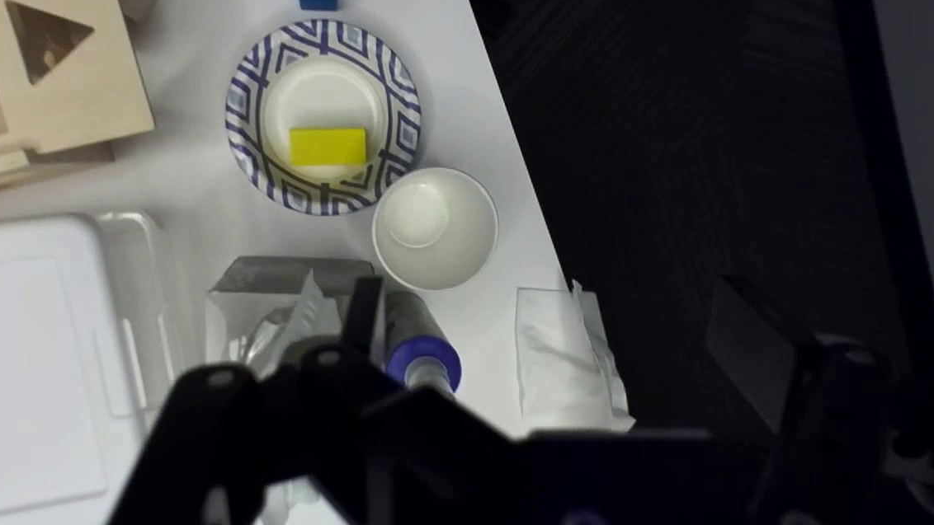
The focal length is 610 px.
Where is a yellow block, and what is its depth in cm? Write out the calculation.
Position in the image: (327, 147)
Endpoints: (289, 147), (365, 147)
Apparent size = 365 - 289 = 76 px
Real size: about 6.1 cm
Depth = focal length * real size / apparent size = 610 * 6.1 / 76 = 49.0 cm
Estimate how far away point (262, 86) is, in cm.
49.3
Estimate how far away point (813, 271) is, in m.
1.52
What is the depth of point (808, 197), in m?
1.49
